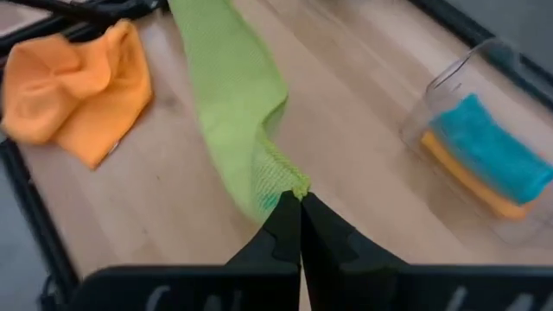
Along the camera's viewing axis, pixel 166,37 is 51 cm out.
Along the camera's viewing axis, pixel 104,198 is 39 cm out.
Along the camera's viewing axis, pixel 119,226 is 38 cm out.
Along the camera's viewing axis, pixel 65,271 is 35 cm out.
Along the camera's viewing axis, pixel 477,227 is 39 cm out.
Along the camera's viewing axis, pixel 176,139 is 43 cm out.
